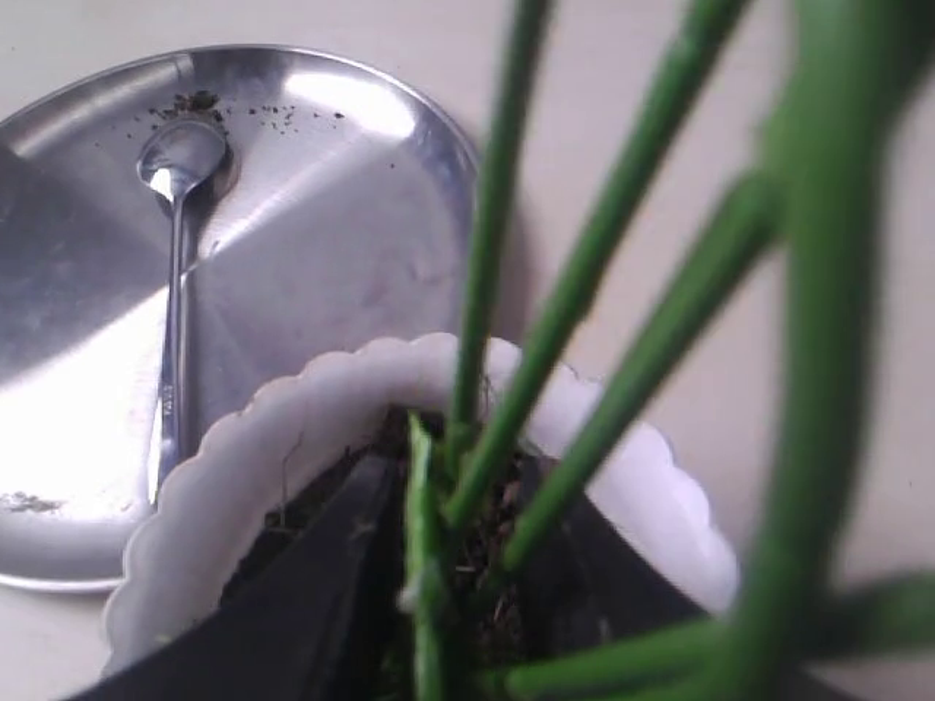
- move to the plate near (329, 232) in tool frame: 4.9cm left; 0.9cm up; 16.2cm forward.
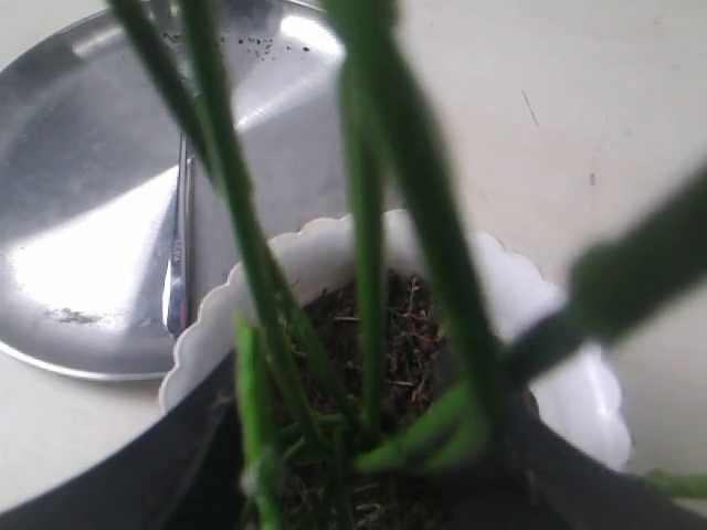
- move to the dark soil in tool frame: 1.1cm right; 5.2cm down; 1.8cm forward.
